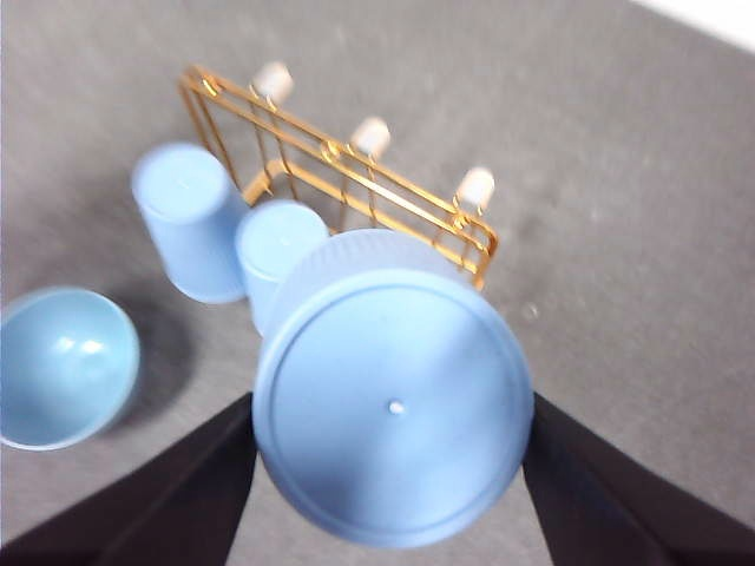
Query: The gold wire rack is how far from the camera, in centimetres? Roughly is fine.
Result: roughly 53 centimeters
